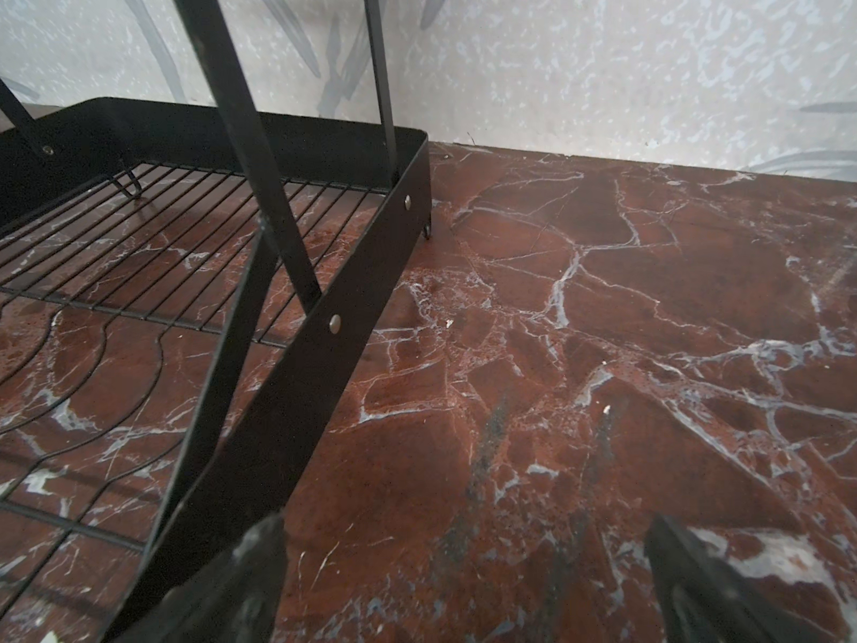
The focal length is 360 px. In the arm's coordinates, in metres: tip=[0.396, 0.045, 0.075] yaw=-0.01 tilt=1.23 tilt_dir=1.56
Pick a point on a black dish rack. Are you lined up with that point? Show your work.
Black dish rack: at (113, 168)
Going straight down, the gripper lands at: (466, 587)
Gap right in the picture ~ -0.302 m
Gap up in the picture ~ 0.269 m
Picture right, in the arm's axes = (cos(yaw), sin(yaw)) = (cos(-0.01), sin(-0.01)) = (1.000, -0.010)
Picture up, in the arm's axes = (-sin(yaw), cos(yaw)) = (0.010, 1.000)
Move = gap right * picture right + gap up * picture up = -0.302 * (1.000, -0.010) + 0.269 * (0.010, 1.000) = (-0.299, 0.272) m
Target = tip + move = (0.396, 0.045) + (-0.299, 0.272) = (0.097, 0.317) m
Distance to move = sqrt((-0.299)**2 + 0.272**2) = 0.404 m
Lined up (within 0.02 m)? 0.404 >= 0.02, so no
